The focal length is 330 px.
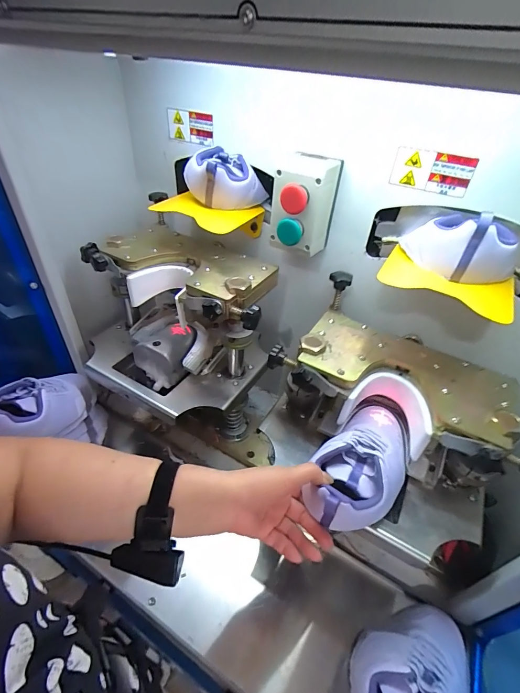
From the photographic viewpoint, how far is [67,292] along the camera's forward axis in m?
0.650

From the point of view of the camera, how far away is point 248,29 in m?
0.227

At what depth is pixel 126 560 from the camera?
1.127ft

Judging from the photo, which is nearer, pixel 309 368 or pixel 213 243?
pixel 309 368

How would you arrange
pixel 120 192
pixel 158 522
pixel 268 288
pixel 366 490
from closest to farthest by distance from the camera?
pixel 158 522, pixel 366 490, pixel 268 288, pixel 120 192

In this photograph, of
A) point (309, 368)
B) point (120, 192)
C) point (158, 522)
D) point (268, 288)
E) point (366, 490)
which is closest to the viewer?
point (158, 522)

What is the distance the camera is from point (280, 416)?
0.537 meters

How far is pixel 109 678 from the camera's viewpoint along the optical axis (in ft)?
0.911

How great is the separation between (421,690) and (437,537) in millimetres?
155

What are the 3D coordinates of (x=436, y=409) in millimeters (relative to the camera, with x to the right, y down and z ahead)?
(221, 78, 419)

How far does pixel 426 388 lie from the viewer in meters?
0.448

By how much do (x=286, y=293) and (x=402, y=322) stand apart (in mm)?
212

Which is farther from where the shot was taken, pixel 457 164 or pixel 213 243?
pixel 213 243

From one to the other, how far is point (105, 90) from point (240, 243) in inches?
11.40

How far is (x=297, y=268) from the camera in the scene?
23.34 inches

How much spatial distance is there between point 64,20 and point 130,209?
33.9 cm

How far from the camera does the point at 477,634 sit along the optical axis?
0.452 meters

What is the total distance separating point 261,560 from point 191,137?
32.09 inches

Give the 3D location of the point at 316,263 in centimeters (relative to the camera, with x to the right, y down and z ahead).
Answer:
(9.7, -14.4, 57.8)

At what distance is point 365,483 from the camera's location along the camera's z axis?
1.273ft

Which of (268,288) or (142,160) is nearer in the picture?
(268,288)

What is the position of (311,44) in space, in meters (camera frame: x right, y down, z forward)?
(0.033, -0.192, 0.213)

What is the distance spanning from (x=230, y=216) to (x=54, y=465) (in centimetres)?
43.1
